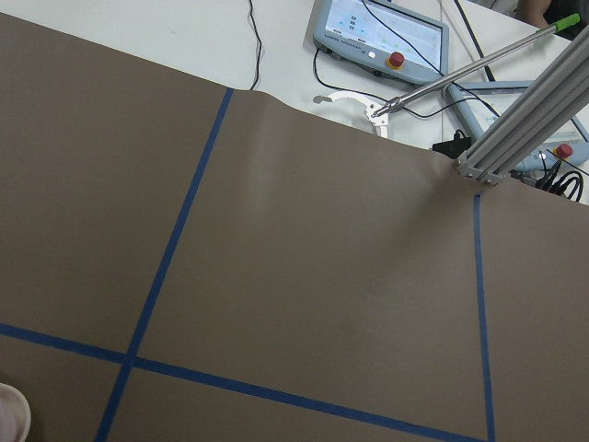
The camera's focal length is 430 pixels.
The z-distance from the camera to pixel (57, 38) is 592 millimetres.
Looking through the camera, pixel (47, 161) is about 501 millimetres away.
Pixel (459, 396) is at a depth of 490 millimetres.
